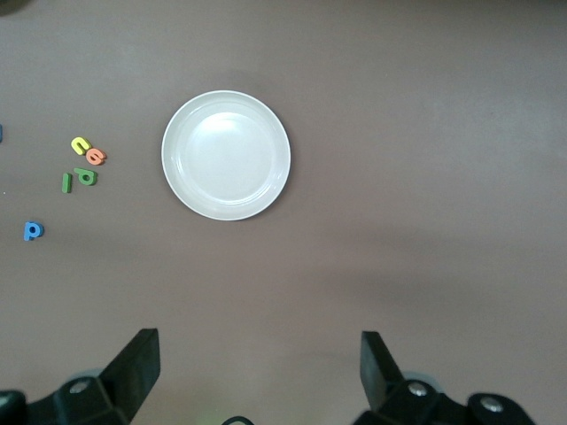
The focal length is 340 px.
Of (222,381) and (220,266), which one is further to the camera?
(222,381)

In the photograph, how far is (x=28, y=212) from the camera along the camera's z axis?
0.57 m

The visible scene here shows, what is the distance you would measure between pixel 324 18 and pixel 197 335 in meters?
0.56

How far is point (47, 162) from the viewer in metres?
0.55

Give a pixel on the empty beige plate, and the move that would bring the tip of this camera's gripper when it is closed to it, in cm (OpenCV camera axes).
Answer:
[226, 154], offset (-8.4, -15.4, 38.3)

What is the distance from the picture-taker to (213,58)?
0.52 meters

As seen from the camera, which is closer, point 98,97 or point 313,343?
point 98,97

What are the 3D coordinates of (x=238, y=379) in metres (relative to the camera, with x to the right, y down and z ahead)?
(-0.087, 0.306, 0.629)

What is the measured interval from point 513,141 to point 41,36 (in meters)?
0.75

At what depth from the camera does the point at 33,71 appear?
523 millimetres

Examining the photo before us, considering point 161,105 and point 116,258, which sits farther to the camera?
point 116,258

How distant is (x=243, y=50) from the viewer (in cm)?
51.9

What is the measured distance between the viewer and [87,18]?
0.51 metres

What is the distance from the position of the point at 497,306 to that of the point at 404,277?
178 mm

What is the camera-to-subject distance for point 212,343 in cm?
61.6

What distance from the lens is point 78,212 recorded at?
1.867 ft

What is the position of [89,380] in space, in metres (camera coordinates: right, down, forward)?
(-0.063, 0.053, 0.108)

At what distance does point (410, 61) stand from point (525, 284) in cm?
43.0
